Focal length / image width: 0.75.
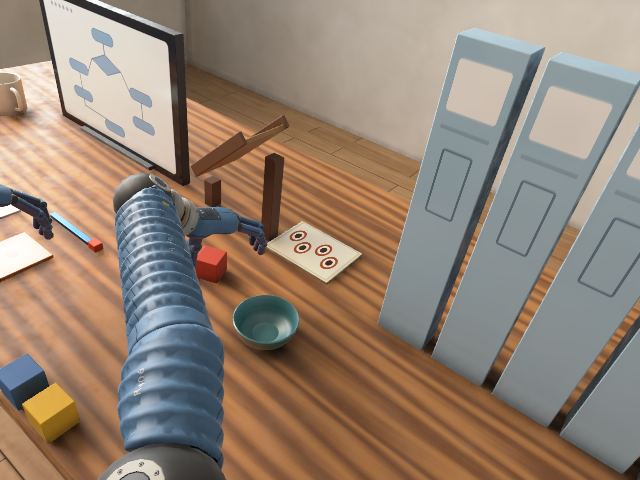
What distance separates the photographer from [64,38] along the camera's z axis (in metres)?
1.317

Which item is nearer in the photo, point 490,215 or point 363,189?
point 490,215

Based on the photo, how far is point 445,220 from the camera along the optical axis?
76.3 cm

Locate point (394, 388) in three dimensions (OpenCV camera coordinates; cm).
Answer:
(12.9, 25.8, 84.4)

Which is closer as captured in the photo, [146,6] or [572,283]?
[572,283]

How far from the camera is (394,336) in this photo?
941 millimetres

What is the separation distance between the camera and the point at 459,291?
80.5cm

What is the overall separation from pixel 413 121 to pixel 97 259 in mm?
2448

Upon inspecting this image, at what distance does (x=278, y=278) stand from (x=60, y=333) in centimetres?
41.7

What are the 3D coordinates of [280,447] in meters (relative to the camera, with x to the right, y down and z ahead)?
(-0.060, 0.313, 0.732)

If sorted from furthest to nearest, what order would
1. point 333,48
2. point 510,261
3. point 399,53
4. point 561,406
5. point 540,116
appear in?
point 333,48 → point 399,53 → point 561,406 → point 510,261 → point 540,116

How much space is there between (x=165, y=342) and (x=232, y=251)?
2.115 feet

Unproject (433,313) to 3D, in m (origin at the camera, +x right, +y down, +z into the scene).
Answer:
(0.201, 0.130, 0.859)

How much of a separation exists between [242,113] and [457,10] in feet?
5.143

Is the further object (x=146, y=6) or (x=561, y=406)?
(x=146, y=6)

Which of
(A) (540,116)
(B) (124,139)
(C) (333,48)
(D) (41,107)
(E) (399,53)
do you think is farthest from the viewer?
(C) (333,48)

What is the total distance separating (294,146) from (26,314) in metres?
2.403

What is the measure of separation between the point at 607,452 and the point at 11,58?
141.85 inches

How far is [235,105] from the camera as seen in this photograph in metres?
3.544

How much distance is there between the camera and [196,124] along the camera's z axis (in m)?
1.577

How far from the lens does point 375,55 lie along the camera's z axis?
3.041 m

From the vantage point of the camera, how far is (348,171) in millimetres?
2954

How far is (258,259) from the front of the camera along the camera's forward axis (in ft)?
3.527
